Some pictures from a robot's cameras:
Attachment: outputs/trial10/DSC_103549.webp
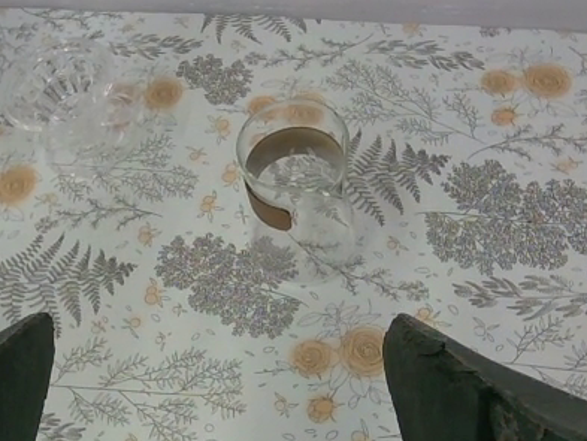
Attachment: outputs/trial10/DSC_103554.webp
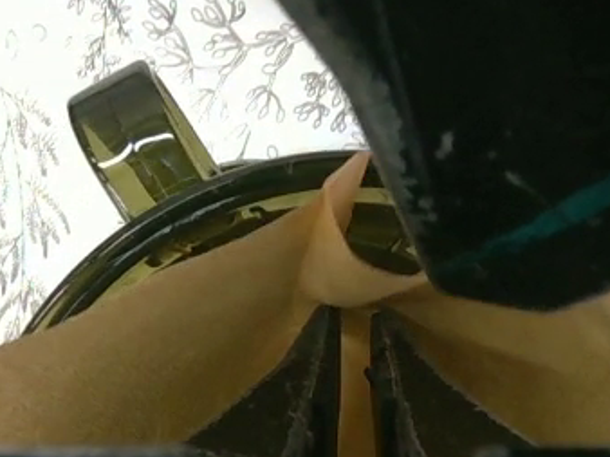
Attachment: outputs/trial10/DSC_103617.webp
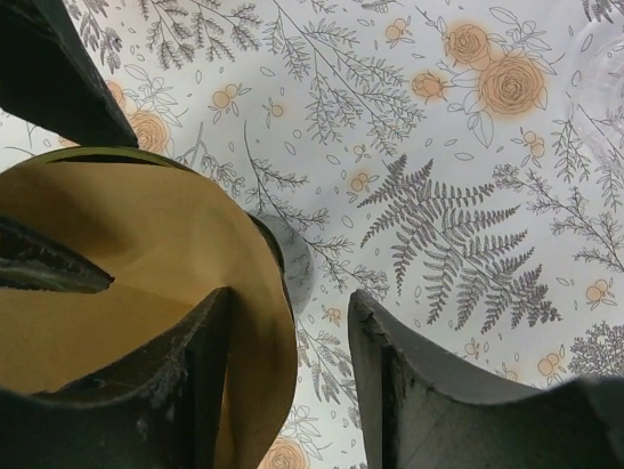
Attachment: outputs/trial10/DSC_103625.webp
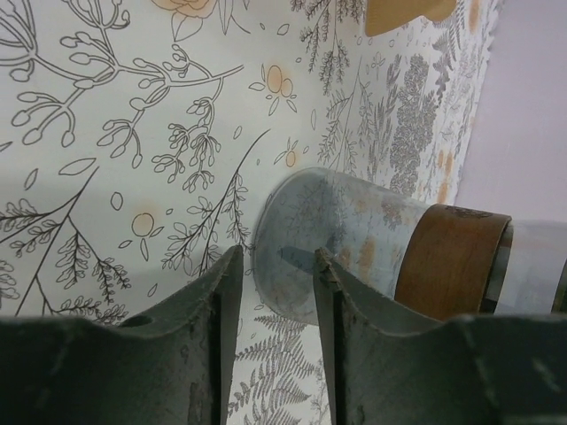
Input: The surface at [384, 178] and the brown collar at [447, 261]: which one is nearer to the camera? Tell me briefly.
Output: That would be the brown collar at [447, 261].
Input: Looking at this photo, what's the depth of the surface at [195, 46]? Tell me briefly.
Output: Roughly 13.3 cm from the viewpoint.
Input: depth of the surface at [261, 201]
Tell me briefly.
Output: 17.9 cm or so.
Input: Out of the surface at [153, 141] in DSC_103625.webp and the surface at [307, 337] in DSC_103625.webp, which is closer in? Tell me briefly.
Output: The surface at [153, 141] in DSC_103625.webp is nearer the lens.
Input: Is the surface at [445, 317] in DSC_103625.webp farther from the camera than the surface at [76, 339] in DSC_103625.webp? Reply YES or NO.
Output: YES
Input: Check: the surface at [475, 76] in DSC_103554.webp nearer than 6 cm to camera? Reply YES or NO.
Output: YES
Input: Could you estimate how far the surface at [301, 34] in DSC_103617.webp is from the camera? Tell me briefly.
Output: It's 32.3 cm away.
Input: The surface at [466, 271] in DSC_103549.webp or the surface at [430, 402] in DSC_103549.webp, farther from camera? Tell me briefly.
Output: That's the surface at [466, 271] in DSC_103549.webp.
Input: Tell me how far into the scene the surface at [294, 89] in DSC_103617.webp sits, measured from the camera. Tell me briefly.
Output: Looks like 32.3 cm.
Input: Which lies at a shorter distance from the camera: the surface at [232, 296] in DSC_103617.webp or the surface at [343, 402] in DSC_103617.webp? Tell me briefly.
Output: Should be the surface at [232, 296] in DSC_103617.webp.
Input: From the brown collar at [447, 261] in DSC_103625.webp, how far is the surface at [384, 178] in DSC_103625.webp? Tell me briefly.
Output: approx 17.0 cm
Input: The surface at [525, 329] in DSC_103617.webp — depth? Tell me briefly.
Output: 31.2 cm.
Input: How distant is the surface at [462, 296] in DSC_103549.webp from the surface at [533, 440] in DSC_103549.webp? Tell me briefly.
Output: Close to 39.4 cm.
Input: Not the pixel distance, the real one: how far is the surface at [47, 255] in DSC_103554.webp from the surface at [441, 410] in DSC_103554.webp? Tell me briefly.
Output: About 24.4 cm, straight-line.
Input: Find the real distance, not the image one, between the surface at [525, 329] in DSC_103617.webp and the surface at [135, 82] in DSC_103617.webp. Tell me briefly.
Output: Somewhere around 33.2 cm.
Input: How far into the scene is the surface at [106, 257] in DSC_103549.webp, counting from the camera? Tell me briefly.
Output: 50.0 cm from the camera.
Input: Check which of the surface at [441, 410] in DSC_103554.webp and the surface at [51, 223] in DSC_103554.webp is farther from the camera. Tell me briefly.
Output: I think the surface at [51, 223] in DSC_103554.webp.
